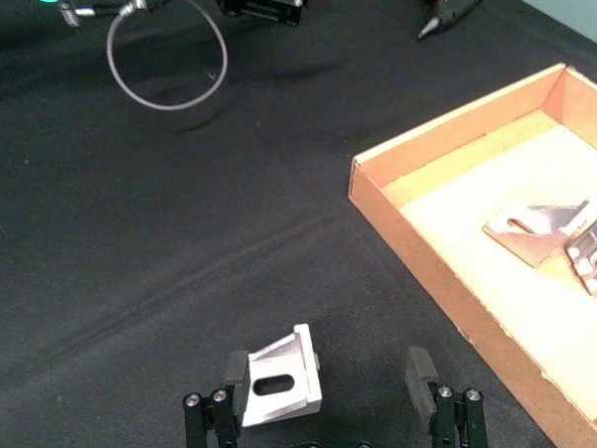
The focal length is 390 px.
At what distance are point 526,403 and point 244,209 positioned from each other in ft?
0.656

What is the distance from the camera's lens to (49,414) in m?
0.202

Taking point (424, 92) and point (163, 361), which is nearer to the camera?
point (163, 361)

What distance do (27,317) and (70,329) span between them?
1.13 inches

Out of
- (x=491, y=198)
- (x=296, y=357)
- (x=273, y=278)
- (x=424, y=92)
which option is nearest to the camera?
(x=296, y=357)

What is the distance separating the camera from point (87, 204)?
275 millimetres

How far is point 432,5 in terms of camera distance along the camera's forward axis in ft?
1.305

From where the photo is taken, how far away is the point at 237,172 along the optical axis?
0.291 metres

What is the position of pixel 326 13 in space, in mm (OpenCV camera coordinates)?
(30, -223, 413)

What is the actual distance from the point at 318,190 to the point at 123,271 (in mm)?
141

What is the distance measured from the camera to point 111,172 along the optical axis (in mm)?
291

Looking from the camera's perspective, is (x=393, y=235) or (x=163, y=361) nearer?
(x=163, y=361)

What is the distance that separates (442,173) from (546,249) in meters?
0.091

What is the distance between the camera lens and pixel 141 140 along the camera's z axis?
309 millimetres

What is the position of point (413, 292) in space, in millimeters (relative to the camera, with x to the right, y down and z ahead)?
(70, 42, 238)

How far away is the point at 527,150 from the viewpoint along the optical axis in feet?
0.998

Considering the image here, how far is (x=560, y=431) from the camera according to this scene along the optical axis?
18.4 centimetres

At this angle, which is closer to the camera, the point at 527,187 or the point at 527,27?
the point at 527,187

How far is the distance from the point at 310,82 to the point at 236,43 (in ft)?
0.304

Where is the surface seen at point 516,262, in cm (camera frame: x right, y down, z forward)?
(14.0, 2.5, 25.0)

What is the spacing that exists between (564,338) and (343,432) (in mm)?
140

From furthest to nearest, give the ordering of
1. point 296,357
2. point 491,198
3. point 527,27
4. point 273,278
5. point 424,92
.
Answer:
point 527,27
point 424,92
point 491,198
point 273,278
point 296,357

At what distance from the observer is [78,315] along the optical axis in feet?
0.757
